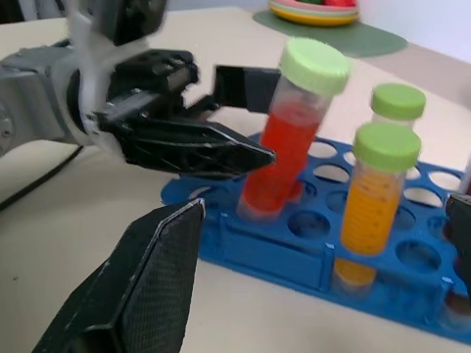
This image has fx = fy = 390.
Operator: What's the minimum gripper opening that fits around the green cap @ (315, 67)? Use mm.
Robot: 34 millimetres.
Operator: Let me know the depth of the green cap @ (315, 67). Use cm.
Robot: 17.8 centimetres.
